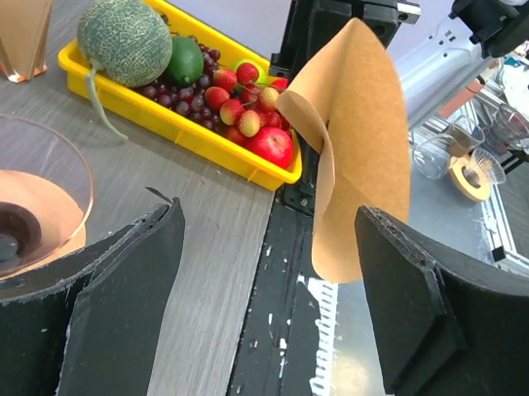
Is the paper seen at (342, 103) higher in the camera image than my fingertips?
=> yes
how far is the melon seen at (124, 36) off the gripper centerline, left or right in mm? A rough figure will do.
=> 182 left
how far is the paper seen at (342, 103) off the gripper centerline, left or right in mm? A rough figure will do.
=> 34 right
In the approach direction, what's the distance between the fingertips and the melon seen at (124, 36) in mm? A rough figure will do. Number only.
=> 340
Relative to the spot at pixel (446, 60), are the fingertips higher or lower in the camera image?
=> lower
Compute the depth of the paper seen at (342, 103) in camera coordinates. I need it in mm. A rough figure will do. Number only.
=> 179
